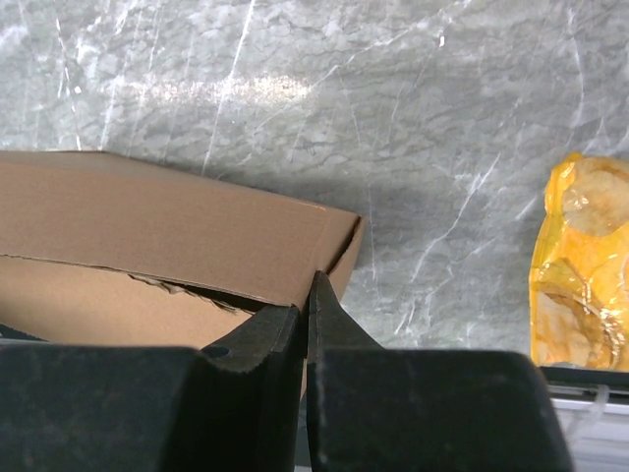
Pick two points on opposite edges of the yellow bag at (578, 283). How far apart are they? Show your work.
Real size ≈ 16.2 cm
Edge pixels: (578, 153), (578, 365)
Size in pixels = 365 - 153 = 212 px
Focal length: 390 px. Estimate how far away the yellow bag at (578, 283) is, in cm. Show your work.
Depth = focal length * real size / size in pixels = 390 * 16.2 / 212 = 29.8 cm
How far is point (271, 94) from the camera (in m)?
0.332
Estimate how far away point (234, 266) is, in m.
0.111
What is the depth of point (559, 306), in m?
0.300
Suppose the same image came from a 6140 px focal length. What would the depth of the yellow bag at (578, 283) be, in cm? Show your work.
Depth = focal length * real size / size in pixels = 6140 * 16.2 / 212 = 469.2 cm
